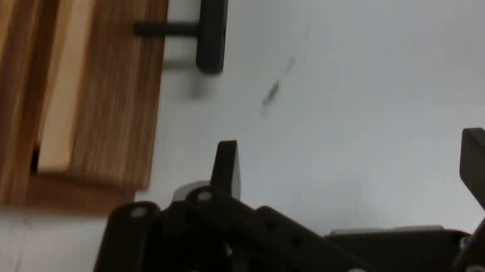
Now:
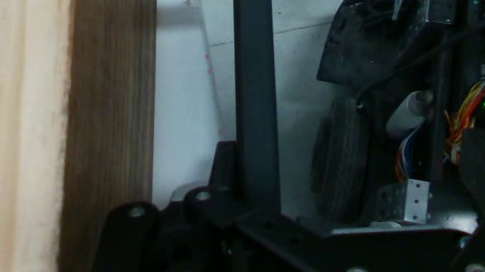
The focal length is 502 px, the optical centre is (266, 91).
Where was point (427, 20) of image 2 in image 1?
out of view
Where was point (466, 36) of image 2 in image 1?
out of view
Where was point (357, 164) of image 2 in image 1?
out of view
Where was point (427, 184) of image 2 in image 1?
out of view
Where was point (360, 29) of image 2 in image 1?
out of view
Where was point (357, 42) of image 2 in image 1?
out of view
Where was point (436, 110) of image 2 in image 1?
out of view
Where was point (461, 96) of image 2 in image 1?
out of view
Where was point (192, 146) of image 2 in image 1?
out of view
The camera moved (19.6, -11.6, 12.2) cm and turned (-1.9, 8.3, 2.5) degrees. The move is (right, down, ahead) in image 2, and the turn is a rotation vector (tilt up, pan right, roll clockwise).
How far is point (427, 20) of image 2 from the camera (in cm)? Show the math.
In image 1: out of view, so can't triangulate
Estimated depth: about 51.4 cm
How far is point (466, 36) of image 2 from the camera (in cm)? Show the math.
In image 1: out of view, so can't triangulate
Estimated depth: about 47.5 cm
